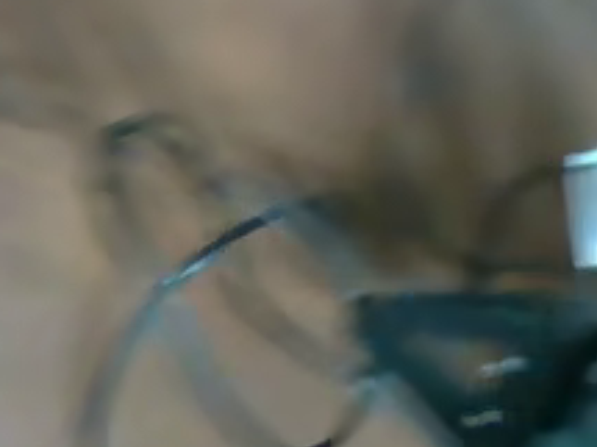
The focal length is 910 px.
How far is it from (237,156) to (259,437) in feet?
0.407

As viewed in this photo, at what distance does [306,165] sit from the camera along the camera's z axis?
1.421 feet

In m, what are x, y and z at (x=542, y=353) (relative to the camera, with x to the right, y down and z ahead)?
(0.079, 0.042, 0.282)

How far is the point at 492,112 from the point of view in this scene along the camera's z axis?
506mm

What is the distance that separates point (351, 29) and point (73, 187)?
0.163 meters

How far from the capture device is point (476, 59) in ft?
1.652

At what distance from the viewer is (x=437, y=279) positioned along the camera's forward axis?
47.0cm

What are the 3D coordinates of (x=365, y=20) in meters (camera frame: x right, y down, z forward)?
(0.035, -0.102, 0.463)

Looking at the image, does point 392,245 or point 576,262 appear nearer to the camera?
point 392,245

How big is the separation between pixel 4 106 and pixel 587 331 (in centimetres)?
22.9

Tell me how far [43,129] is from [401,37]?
19.3 cm

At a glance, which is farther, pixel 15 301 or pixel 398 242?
pixel 398 242

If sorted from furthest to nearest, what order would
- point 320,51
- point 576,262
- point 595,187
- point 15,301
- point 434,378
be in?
point 576,262 → point 320,51 → point 15,301 → point 434,378 → point 595,187

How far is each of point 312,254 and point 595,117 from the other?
0.783 ft

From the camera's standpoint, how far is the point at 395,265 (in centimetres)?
45.5

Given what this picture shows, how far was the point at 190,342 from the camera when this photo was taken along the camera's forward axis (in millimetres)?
390

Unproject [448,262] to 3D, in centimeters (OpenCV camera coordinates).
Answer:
(8.1, 2.1, 47.6)

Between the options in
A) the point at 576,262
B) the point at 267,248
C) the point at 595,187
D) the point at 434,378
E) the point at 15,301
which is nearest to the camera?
the point at 595,187

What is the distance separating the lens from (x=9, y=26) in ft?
1.202

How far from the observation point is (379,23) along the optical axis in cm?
46.7

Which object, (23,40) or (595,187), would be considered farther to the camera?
(23,40)

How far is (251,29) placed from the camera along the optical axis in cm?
42.5
